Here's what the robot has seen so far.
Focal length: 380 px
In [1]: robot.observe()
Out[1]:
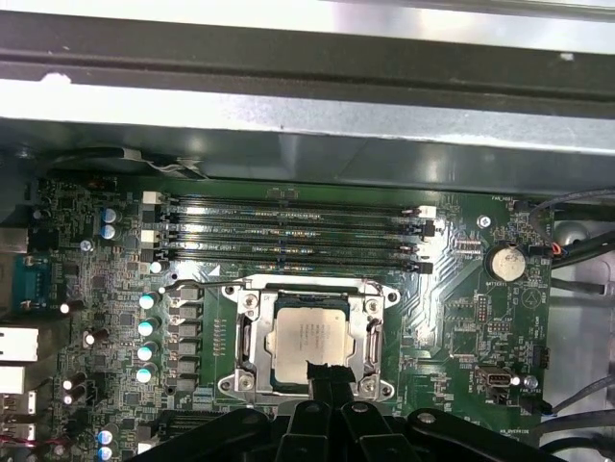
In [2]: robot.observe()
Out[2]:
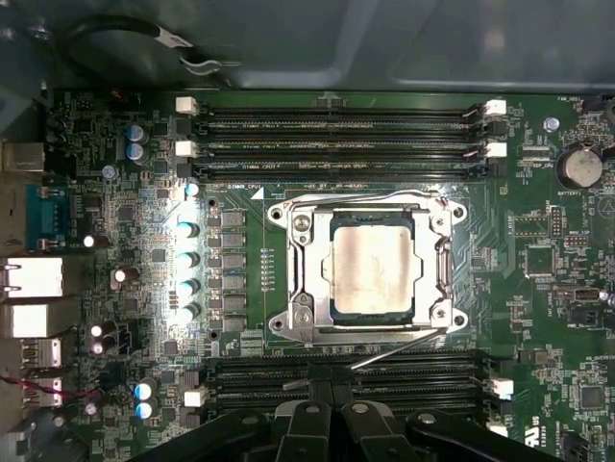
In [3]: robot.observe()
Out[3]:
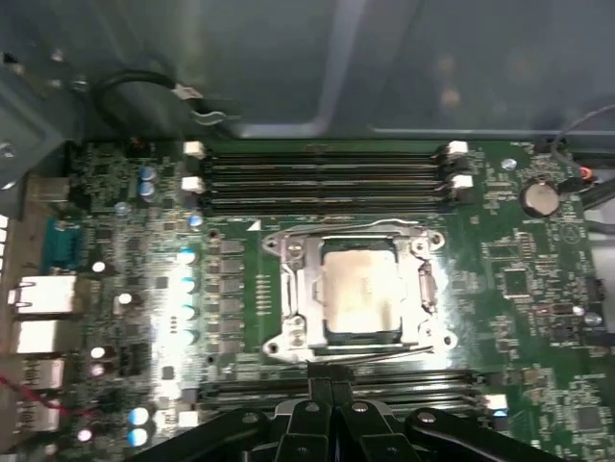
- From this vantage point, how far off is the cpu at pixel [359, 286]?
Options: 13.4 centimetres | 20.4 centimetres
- 20.4 centimetres
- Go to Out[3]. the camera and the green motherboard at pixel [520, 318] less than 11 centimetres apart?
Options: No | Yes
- No
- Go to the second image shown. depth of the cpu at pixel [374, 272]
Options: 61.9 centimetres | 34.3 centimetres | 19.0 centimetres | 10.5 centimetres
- 19.0 centimetres
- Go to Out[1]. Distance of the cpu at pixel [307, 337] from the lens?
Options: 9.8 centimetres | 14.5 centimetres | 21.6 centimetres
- 21.6 centimetres
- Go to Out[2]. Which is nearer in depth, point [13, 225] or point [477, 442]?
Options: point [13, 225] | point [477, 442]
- point [477, 442]
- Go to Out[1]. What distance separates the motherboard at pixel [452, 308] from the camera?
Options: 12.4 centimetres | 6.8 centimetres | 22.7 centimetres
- 22.7 centimetres
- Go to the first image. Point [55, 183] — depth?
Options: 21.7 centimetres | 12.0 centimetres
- 21.7 centimetres
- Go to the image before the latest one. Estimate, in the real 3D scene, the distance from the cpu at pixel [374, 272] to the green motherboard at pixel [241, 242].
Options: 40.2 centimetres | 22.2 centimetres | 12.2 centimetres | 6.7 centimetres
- 6.7 centimetres
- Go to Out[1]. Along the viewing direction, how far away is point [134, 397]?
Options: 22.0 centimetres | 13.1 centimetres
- 22.0 centimetres
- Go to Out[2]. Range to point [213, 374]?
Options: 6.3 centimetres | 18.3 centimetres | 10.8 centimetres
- 18.3 centimetres
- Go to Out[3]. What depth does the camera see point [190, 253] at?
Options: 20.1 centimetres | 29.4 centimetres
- 20.1 centimetres
